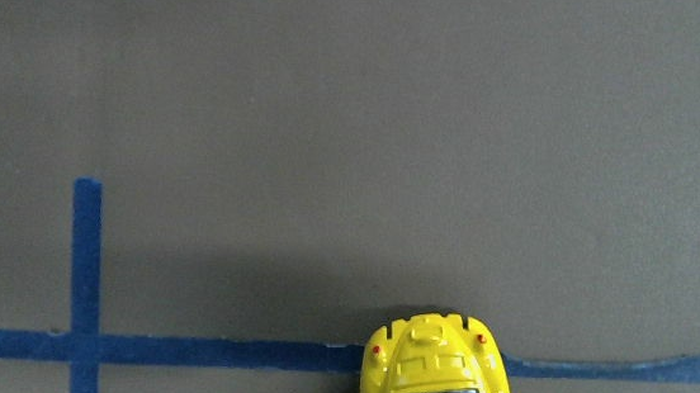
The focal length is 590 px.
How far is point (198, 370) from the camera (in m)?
0.201
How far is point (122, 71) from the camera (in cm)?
20.2
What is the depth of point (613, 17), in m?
0.201
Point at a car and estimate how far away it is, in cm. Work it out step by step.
Position in the image: (434, 384)
Edges: (360, 380), (507, 380)
Size in pixels = 507 − 360 = 147 px
True size ≈ 4.5 cm
Distance from the camera = focal length × true size / size in pixels = 590 × 4.5 / 147 = 18.1 cm
